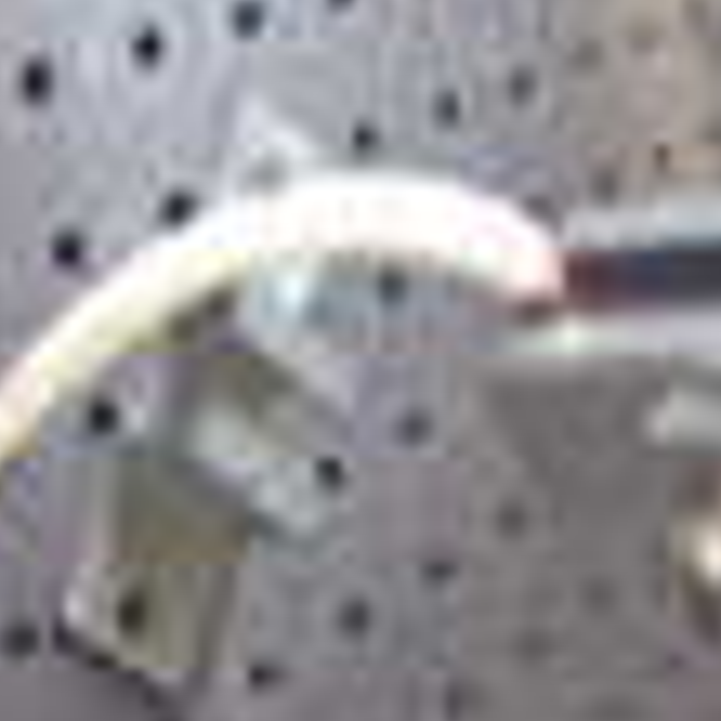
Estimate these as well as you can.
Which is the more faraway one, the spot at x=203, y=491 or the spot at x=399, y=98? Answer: the spot at x=399, y=98
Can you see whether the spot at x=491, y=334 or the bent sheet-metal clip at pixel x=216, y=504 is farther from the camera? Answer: the spot at x=491, y=334
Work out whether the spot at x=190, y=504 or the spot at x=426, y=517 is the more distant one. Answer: the spot at x=426, y=517
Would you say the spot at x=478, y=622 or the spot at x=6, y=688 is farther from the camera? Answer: the spot at x=478, y=622
